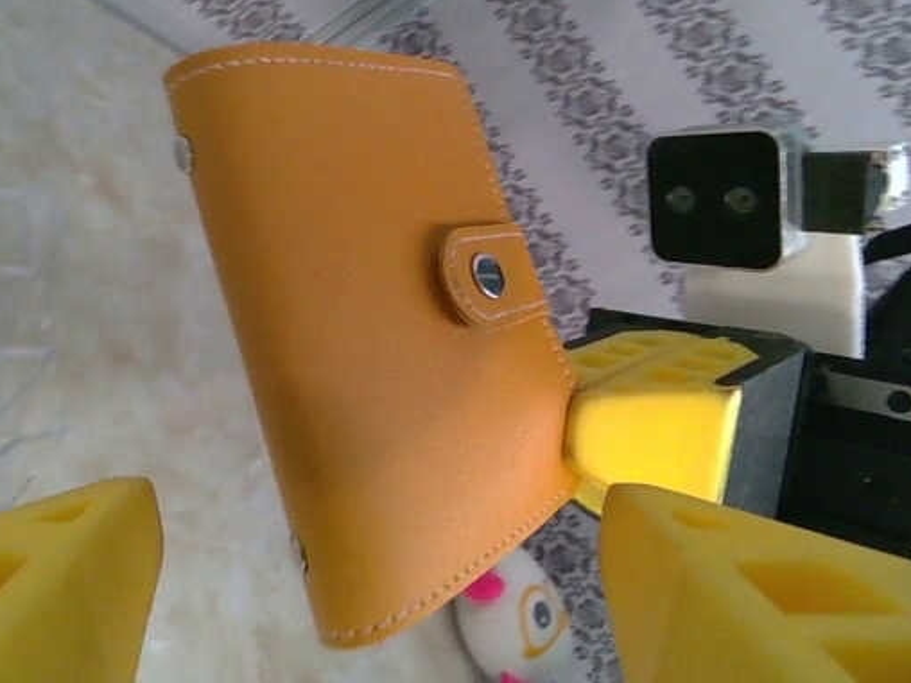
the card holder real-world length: 10.6 cm
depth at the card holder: 13.2 cm
